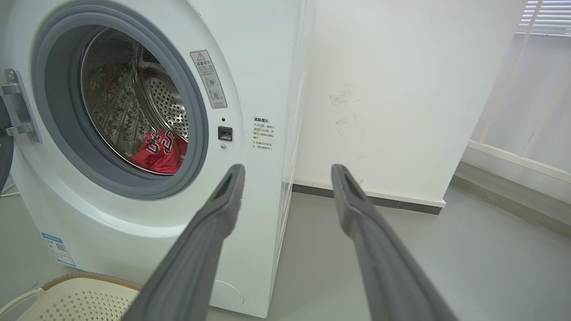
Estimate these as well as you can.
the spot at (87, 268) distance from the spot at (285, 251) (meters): 0.568
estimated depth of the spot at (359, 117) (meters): 0.887
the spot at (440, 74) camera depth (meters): 0.771
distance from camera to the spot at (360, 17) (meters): 0.745
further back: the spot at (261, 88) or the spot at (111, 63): spot at (111, 63)
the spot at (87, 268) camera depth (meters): 0.565
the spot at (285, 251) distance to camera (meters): 0.749
